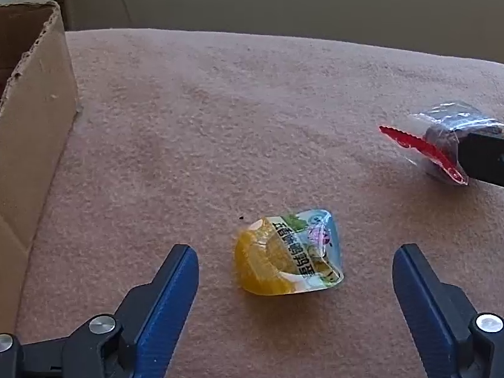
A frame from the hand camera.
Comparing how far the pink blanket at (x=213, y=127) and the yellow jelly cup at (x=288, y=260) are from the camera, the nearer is the yellow jelly cup.
